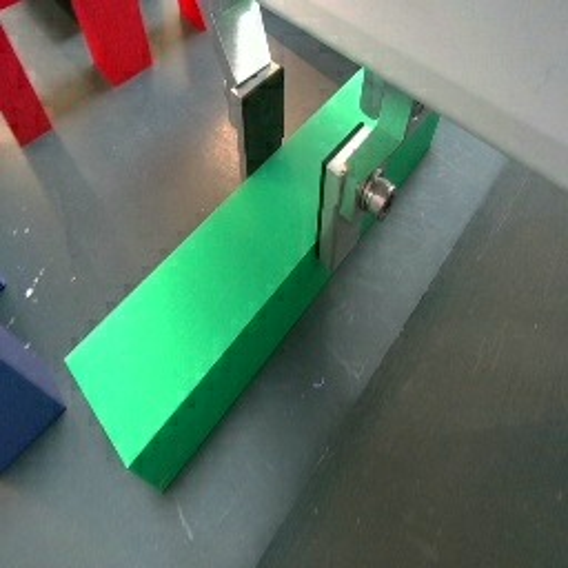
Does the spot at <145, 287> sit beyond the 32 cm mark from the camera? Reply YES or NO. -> NO
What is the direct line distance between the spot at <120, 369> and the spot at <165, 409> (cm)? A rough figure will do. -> ~2 cm
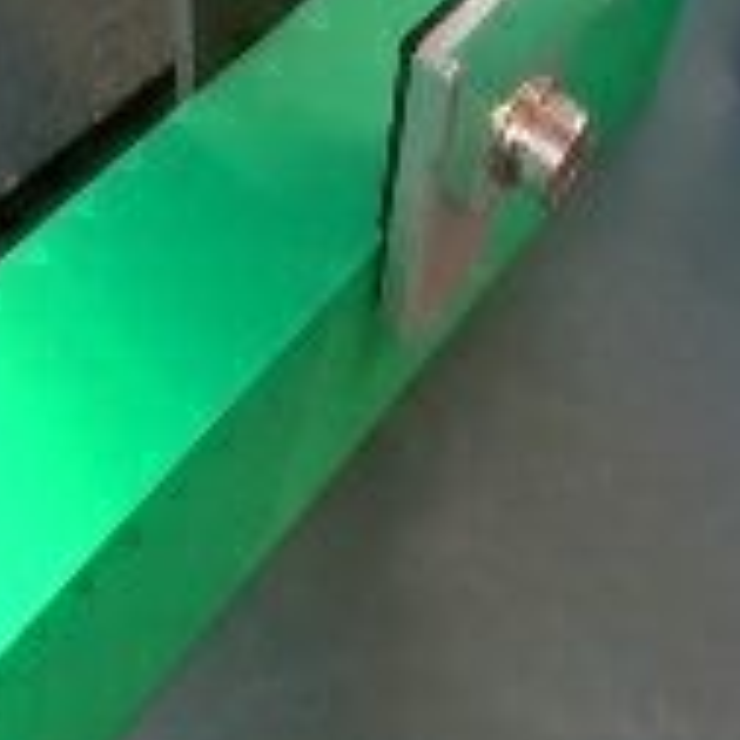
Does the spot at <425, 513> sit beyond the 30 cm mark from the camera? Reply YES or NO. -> NO
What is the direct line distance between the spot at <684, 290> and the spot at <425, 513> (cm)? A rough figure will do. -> ~7 cm
